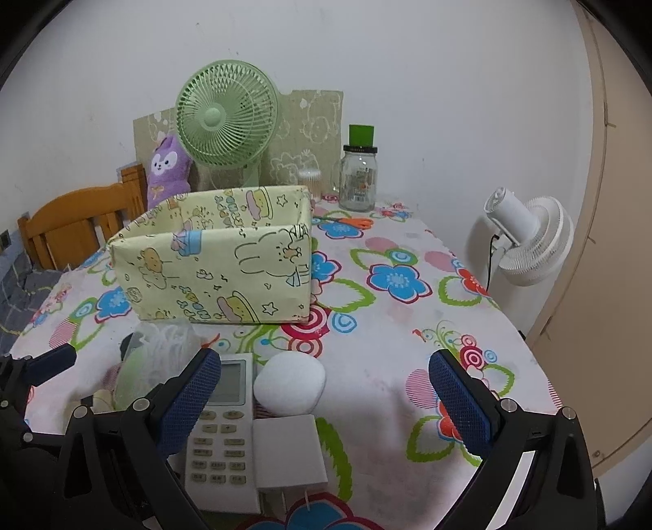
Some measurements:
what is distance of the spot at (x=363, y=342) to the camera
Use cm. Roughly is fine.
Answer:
~22 centimeters.
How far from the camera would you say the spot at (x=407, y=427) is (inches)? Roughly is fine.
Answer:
~6 inches.
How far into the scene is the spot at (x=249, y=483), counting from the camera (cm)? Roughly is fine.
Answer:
~10 centimeters.
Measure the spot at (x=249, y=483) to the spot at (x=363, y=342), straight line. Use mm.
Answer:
~152 millimeters.
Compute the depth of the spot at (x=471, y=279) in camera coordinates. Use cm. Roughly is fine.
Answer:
~31 centimeters.
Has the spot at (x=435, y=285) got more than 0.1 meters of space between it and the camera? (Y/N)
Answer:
Y.
